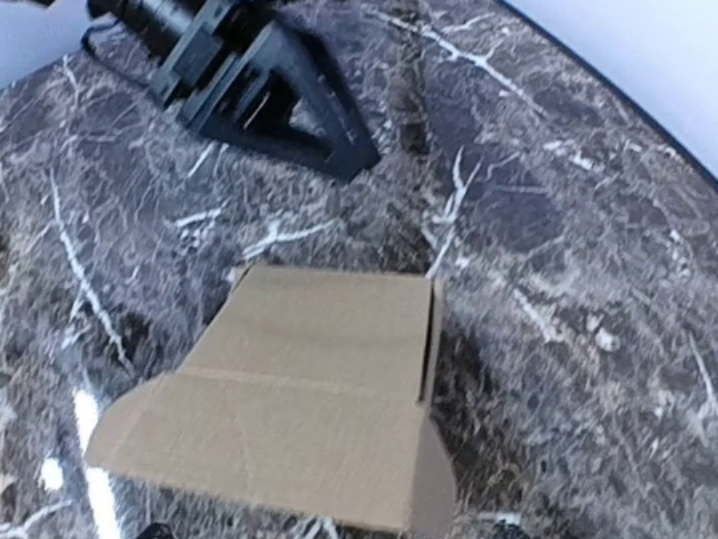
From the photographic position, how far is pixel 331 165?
253 millimetres

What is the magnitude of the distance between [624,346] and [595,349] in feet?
0.066

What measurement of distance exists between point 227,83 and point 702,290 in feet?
1.075

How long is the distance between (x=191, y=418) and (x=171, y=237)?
248 millimetres

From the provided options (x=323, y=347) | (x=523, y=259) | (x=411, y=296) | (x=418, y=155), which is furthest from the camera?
(x=418, y=155)

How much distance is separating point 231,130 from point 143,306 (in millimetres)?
187

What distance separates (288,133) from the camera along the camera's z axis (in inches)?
10.28

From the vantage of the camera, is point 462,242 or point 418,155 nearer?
point 462,242

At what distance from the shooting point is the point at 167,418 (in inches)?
7.64

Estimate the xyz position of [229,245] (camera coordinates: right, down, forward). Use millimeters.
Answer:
(-97, -18, 401)

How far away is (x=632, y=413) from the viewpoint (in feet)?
0.955

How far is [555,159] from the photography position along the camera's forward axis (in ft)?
1.362

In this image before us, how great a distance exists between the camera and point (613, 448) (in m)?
0.281

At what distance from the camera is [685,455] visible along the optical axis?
10.65 inches

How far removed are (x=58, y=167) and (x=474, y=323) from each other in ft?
1.411

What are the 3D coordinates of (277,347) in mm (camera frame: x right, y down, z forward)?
(-36, 35, 238)

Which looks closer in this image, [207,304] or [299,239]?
[207,304]

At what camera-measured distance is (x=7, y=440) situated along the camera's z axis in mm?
323

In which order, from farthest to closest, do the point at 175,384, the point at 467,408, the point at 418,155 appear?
the point at 418,155 > the point at 467,408 > the point at 175,384

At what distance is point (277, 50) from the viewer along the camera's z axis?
0.757 feet

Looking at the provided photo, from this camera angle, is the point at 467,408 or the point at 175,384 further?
the point at 467,408

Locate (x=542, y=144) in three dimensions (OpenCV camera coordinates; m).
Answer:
(0.151, -0.102, 0.425)

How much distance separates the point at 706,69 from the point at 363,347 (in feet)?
1.226
